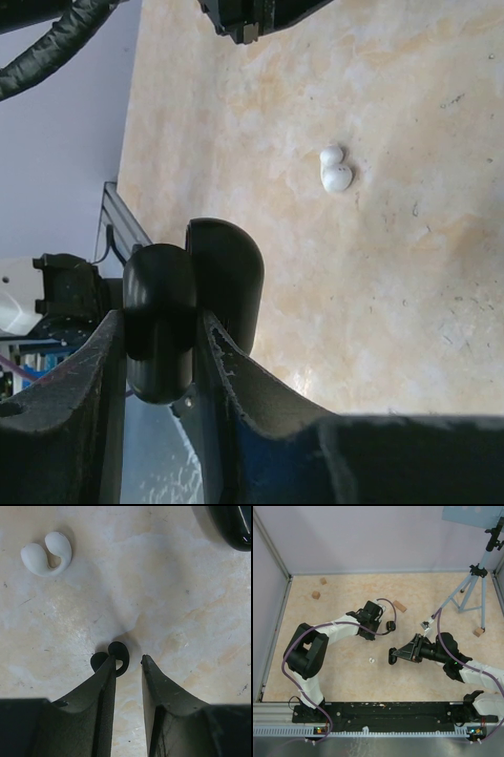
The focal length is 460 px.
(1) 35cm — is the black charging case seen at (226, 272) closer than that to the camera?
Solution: yes
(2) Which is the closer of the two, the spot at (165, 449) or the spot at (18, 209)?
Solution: the spot at (165, 449)
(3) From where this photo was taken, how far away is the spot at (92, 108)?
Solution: 67.7cm
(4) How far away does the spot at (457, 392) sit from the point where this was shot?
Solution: 22.1cm
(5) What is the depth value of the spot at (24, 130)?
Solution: 64.2cm
